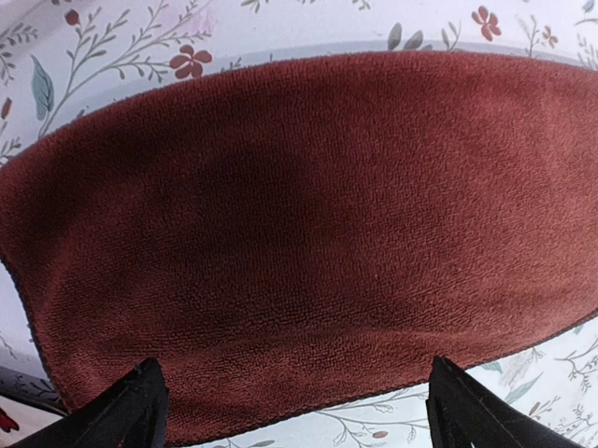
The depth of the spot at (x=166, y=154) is 3.9 inches.
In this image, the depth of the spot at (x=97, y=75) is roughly 3.9 inches.
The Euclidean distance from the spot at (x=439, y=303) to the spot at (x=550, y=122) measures 3.9 inches.
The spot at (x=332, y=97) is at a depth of 3.9 inches.
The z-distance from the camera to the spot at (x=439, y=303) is 4.5 inches.
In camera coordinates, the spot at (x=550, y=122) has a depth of 4.3 inches.
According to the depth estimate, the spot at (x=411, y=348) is 4.5 inches from the camera.
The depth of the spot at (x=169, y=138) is 3.8 inches.
